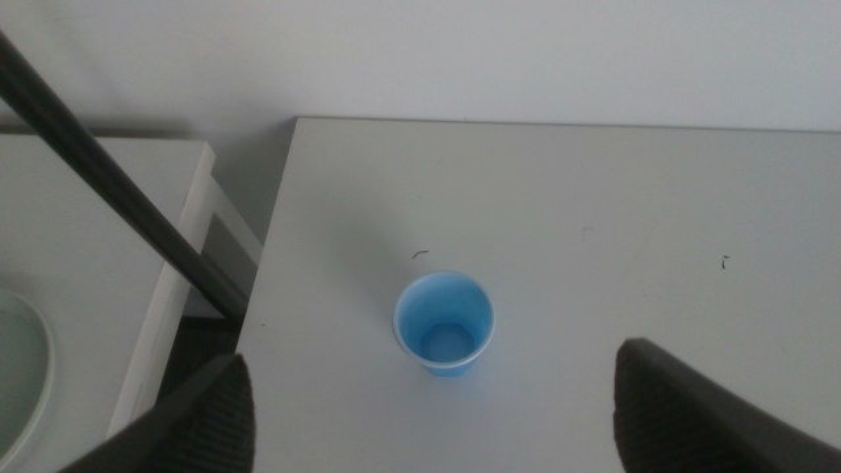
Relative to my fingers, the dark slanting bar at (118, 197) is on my left.
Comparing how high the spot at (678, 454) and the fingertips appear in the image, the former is lower.
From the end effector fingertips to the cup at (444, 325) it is 37.8 cm.
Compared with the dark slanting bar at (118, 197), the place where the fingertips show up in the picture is lower.
